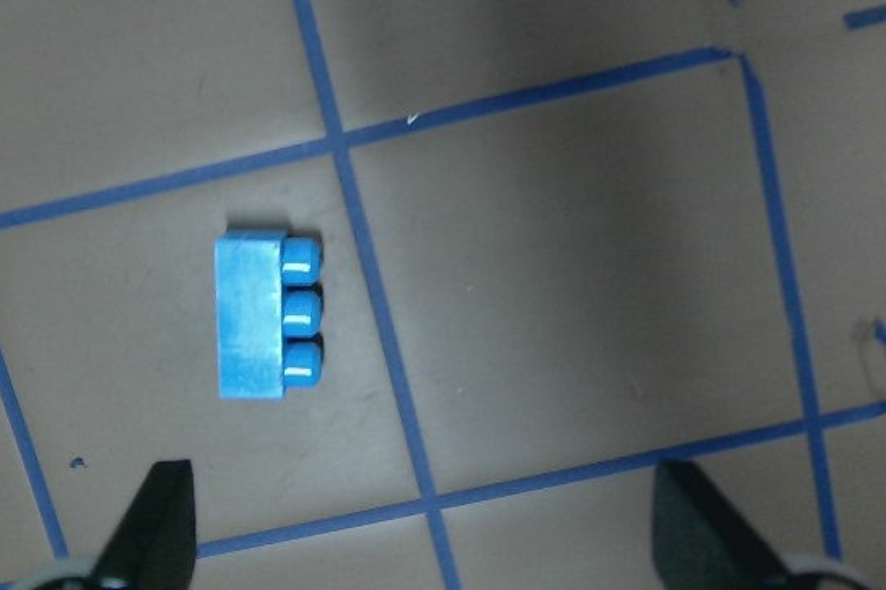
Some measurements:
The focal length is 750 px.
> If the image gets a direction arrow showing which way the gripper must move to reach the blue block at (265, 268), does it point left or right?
Left.
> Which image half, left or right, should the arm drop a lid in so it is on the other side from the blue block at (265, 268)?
Right.
